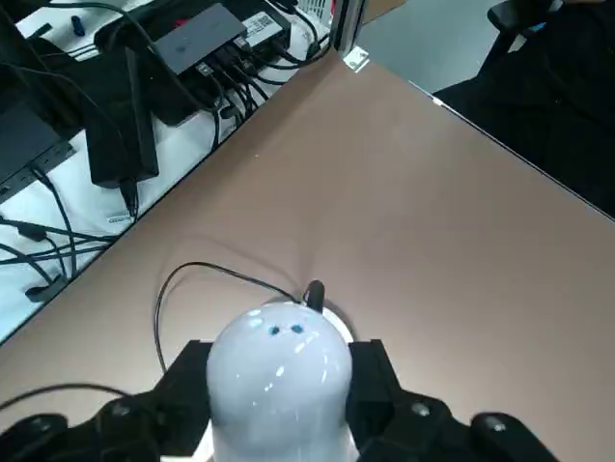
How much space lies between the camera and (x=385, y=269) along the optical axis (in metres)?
0.52

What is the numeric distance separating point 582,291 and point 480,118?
0.48 meters

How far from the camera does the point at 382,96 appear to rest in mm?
632

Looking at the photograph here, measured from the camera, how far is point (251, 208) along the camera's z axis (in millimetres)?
531

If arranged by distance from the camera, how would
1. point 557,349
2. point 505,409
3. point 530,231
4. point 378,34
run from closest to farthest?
point 505,409, point 557,349, point 530,231, point 378,34

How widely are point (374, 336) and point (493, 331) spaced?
0.552 ft

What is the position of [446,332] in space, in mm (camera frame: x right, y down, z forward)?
(186, 137, 496)

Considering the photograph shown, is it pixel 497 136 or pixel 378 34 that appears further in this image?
pixel 378 34

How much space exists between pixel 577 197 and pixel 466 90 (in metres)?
0.43

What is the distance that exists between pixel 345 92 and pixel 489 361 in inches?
18.27

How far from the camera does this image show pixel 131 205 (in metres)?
0.50

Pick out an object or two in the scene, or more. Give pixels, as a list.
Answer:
- white dome (280, 370)

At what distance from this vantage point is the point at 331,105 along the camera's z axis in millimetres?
613

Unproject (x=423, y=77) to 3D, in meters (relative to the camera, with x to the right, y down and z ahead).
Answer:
(0.498, -0.659, 1.602)

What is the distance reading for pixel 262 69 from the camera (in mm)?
618

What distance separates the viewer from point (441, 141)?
0.61 meters

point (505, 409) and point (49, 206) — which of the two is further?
point (49, 206)

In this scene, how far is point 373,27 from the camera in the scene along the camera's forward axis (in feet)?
5.50
